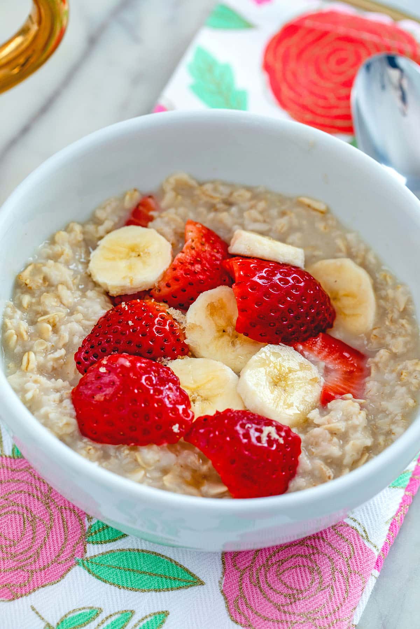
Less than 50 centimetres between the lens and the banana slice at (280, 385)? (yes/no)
yes
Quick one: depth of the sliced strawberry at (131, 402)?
36.1 centimetres
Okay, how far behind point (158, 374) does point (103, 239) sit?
5.6 centimetres
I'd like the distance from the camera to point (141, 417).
36.1 centimetres
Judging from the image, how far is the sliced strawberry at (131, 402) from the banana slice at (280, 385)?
5.6 centimetres
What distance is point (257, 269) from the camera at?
39.9 centimetres
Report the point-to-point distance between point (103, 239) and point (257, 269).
6.6 centimetres
